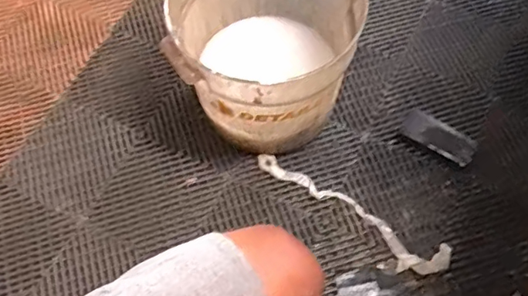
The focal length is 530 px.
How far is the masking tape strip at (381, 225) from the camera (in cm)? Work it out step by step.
Edges: (258, 165), (449, 263)
Physical size ≈ 39.7 cm
Size in pixels = sqrt((449 - 258)^2 + (263 - 165)^2) = 215 px
Distance from the camera = focal length * physical size / size in pixels = 530 * 39.7 / 215 = 97.9 cm
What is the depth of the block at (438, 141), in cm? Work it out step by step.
Edges: (404, 118), (472, 156)
Physical size ≈ 15.5 cm
Size in pixels = sqrt((472 - 404)^2 + (156 - 118)^2) = 78 px
Distance from the camera = focal length * physical size / size in pixels = 530 * 15.5 / 78 = 105.3 cm
